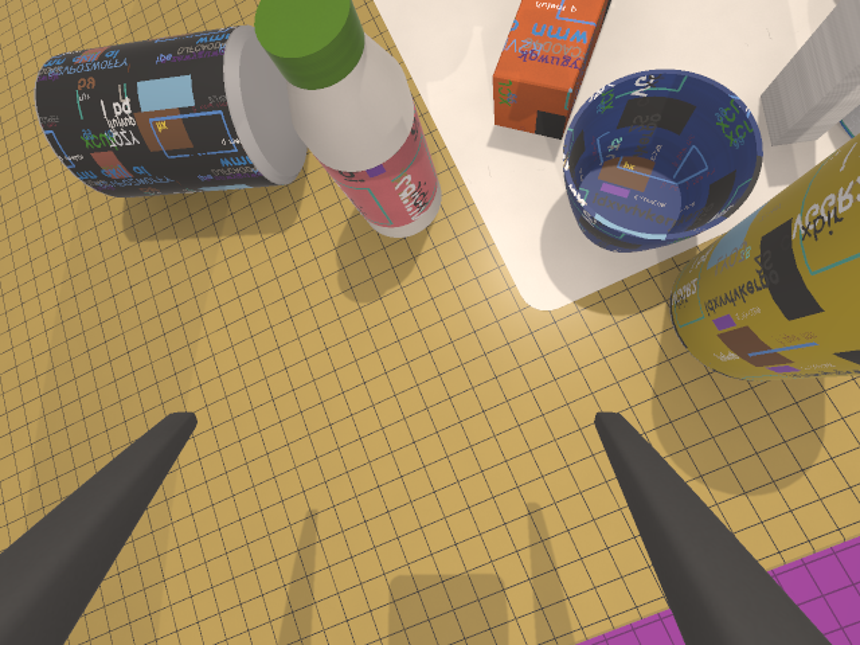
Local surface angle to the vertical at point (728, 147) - 12 deg
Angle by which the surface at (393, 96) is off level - 67 deg
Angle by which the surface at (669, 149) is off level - 75 deg
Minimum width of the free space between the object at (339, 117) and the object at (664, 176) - 2.3 in
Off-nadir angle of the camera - 14 deg
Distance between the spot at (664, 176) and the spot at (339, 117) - 6.3 in
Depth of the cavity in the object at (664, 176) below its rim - 1.7 in
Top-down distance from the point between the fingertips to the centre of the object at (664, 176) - 5.3 in
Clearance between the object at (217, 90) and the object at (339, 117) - 1.4 in
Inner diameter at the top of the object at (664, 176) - 2.7 in
